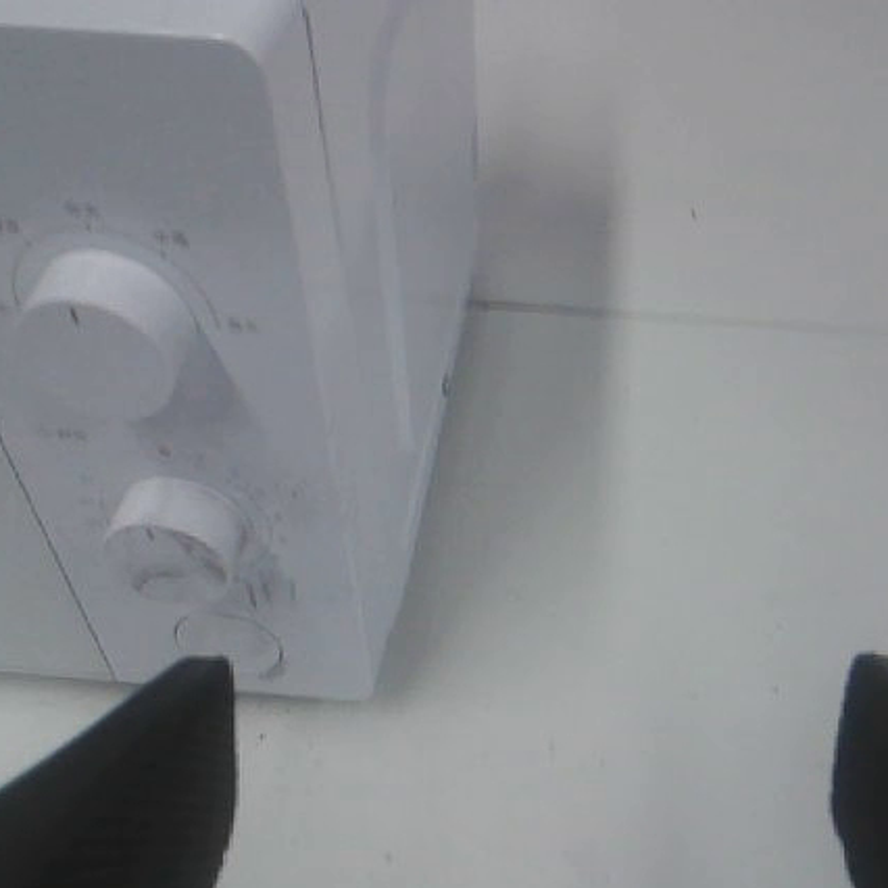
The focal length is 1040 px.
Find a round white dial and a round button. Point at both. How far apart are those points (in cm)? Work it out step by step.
Round white dial: pixel (107, 332), depth ≈ 23.6 cm
Round button: pixel (232, 636), depth ≈ 34.7 cm
Gap across the image ≈ 8.7 cm
Depth gap = 34.7 − 23.6 = 11.1 cm
Distance = √(gap across the image² + depth gap²) = √(8.7² + 11.1²) = 14.1 cm
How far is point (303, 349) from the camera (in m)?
0.256
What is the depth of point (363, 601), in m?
0.336
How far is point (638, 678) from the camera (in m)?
0.399
